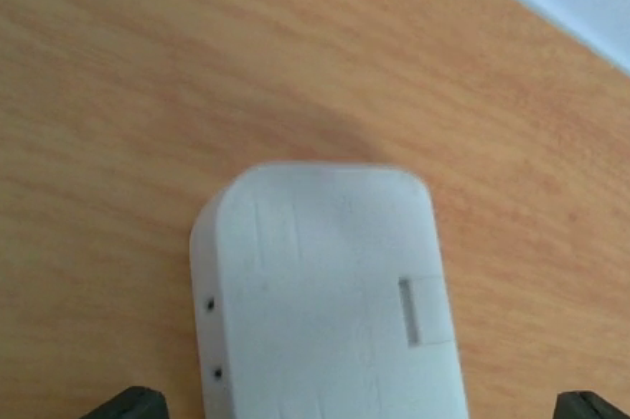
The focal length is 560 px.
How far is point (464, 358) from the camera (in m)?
0.147
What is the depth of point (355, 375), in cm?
10.9
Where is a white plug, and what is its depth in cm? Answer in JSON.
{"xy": [335, 398], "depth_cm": 10.6}
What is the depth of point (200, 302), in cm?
10.8
